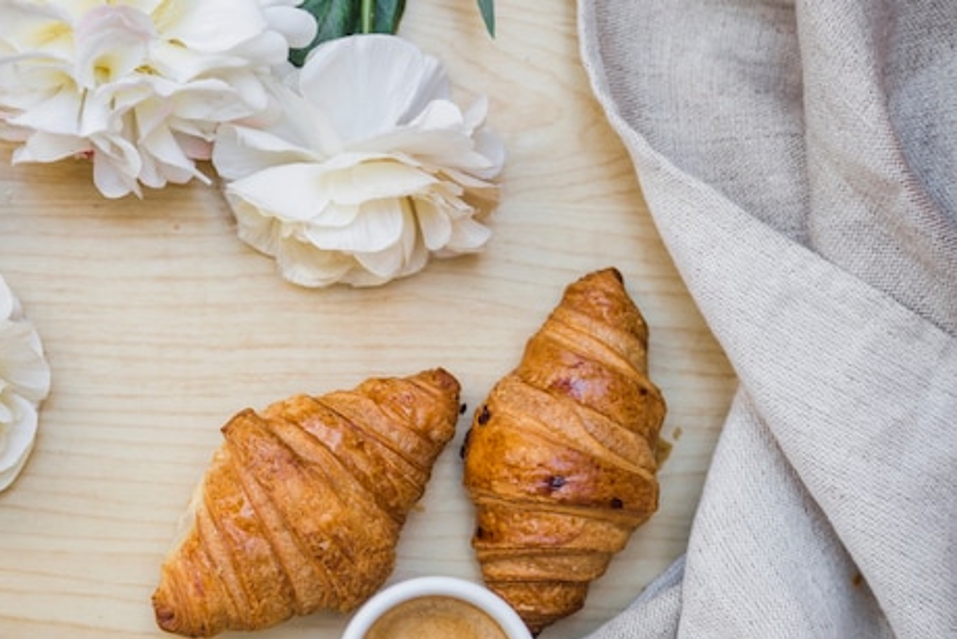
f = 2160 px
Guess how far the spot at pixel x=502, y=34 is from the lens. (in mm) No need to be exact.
Approx. 754 mm.
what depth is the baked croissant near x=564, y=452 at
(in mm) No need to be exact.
Approx. 700 mm.
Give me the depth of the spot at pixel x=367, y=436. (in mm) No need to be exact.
Approx. 704 mm.
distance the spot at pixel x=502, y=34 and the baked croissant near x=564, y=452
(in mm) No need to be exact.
Approx. 156 mm.
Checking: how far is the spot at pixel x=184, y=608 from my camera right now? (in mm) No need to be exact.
Approx. 700 mm.
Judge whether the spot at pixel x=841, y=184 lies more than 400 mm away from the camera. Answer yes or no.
Yes.
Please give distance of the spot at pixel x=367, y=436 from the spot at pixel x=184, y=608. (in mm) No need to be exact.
Approx. 82 mm.
